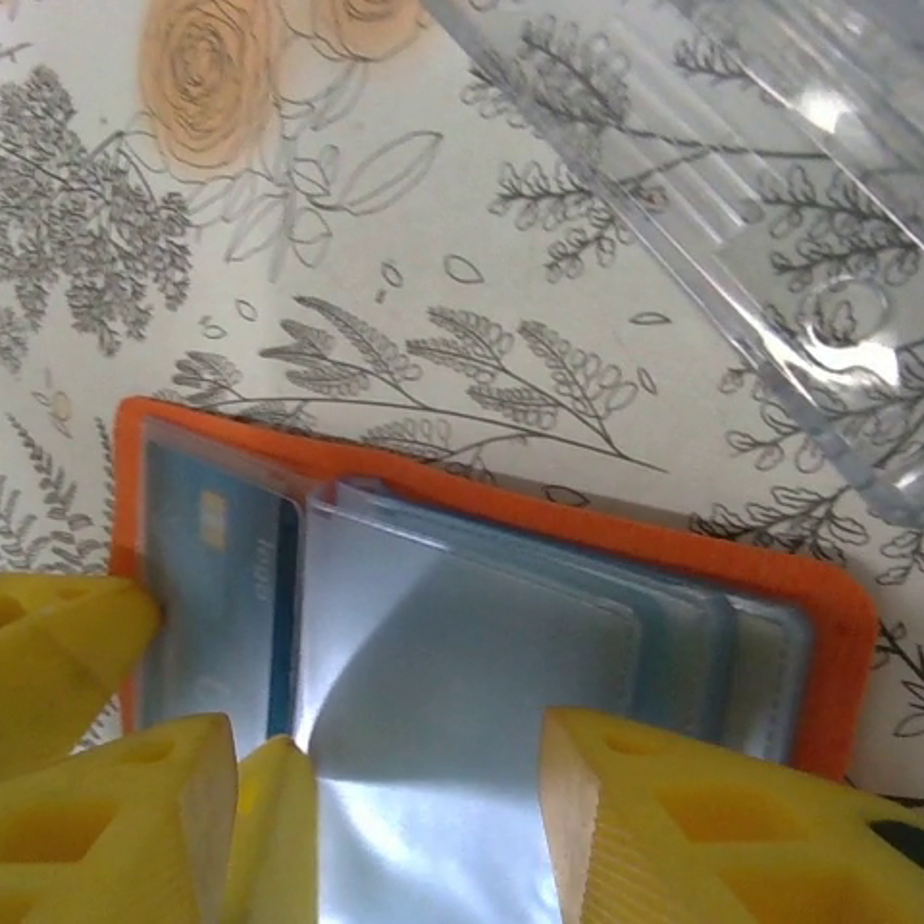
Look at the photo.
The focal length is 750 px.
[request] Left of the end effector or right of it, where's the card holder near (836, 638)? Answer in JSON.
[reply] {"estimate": "right"}
